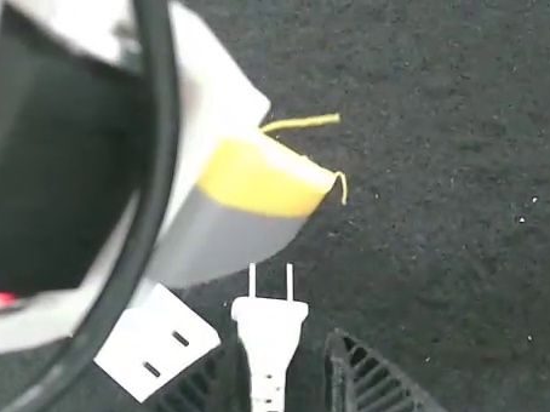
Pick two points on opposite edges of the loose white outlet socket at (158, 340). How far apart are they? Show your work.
Physical size ≈ 3.2 cm
Edges: (118, 382), (190, 309)
Apparent size = √((190 − 118)² + (382 − 309)²) = 103 px
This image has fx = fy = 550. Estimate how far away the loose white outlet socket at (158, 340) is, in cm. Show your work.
Distance from the camera = focal length × physical size ÷ apparent size = 550 × 3.2 ÷ 103 = 17.1 cm
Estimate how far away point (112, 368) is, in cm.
17.7
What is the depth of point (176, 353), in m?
0.177
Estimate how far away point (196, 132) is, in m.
0.074
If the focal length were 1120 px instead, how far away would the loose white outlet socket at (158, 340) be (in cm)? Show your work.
Distance from the camera = focal length × physical size ÷ apparent size = 1120 × 3.2 ÷ 103 = 34.8 cm
